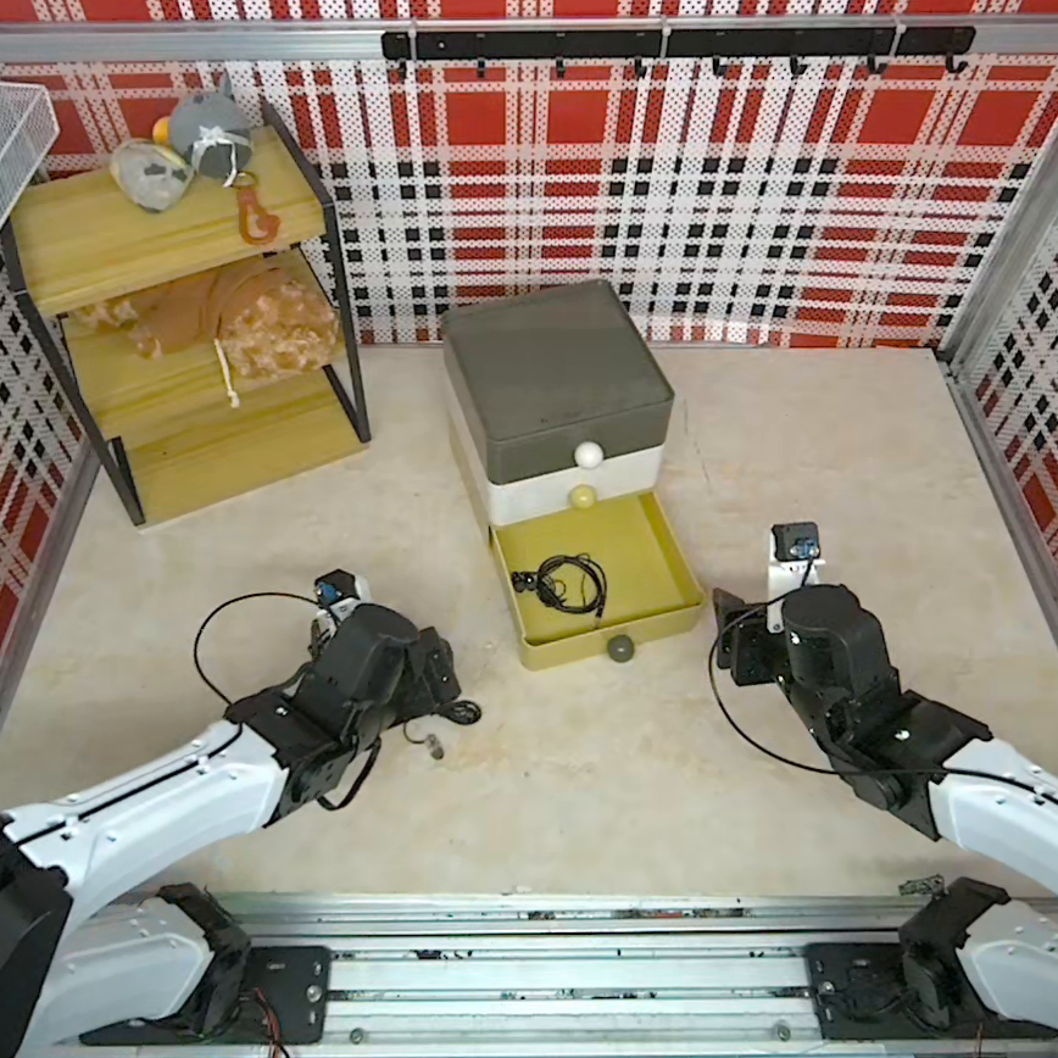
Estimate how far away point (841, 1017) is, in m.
0.73
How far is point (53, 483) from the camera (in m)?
1.14
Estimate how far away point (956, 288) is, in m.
1.20
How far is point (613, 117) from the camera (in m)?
1.02
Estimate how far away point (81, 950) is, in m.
0.53
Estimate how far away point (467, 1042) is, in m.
0.74
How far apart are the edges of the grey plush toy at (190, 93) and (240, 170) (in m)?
0.09
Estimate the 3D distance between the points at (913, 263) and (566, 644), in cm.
69.8
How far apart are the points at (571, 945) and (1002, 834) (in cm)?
39.8
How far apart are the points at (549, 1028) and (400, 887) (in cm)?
16.9
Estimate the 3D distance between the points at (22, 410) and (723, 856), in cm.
91.5
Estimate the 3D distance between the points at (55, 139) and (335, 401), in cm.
43.3
